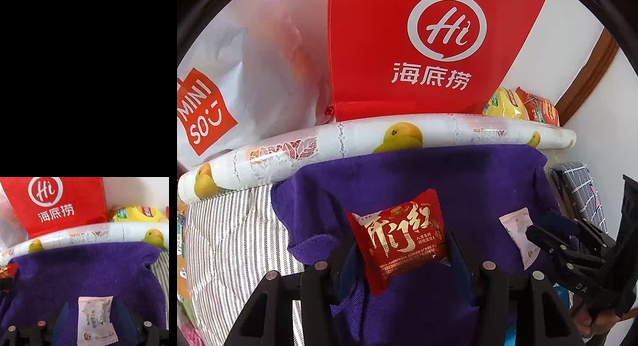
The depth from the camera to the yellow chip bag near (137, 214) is 22.0 cm.
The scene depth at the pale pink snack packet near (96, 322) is 11.5 cm.
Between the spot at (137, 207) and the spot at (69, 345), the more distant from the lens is the spot at (137, 207).
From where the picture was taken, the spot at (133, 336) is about 6.0 cm away.
